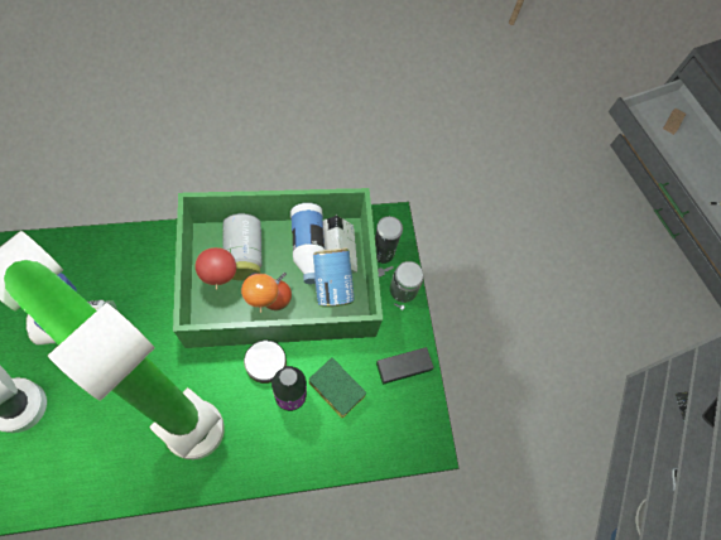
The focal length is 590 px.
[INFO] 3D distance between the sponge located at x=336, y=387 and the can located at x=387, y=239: 0.32 meters
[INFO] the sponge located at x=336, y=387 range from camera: 1.19 meters
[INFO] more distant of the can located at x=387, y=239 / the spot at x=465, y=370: the spot at x=465, y=370
